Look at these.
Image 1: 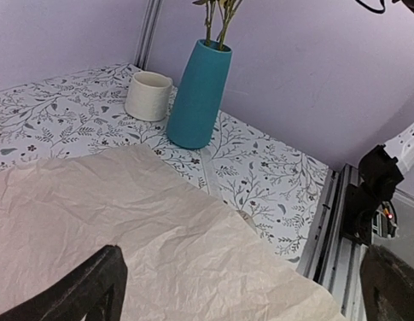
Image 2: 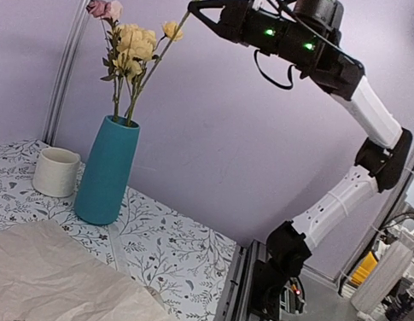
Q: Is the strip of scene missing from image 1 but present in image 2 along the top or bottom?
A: Top
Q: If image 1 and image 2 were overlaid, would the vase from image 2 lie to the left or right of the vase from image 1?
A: Left
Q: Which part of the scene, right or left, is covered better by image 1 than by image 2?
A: Left
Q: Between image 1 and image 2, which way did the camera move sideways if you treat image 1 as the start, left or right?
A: Right
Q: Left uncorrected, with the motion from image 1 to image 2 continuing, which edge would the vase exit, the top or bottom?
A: Bottom
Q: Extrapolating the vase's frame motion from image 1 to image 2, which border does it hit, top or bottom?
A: Bottom
